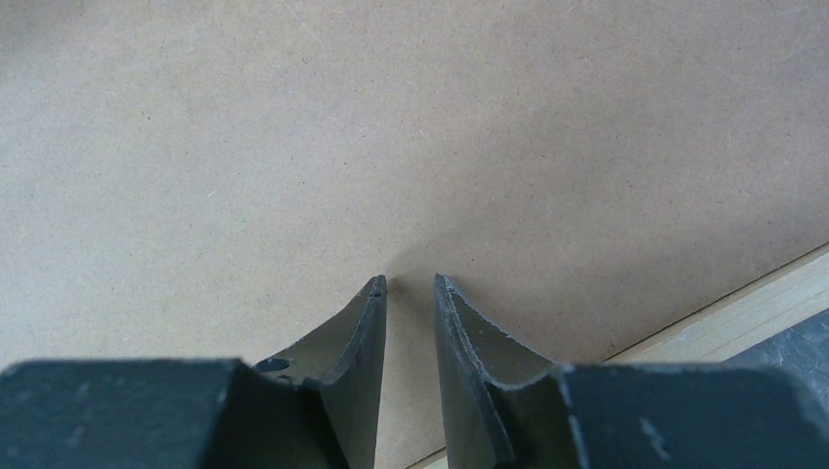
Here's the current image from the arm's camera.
Prompt: The wooden strip near column 784, row 298 is how far from the camera? Answer in meters. Roughly is fine. Digits only.
Response: 0.14

Prompt: Is the wooden strip near column 784, row 298 on the gripper's right or left side?
Response: right

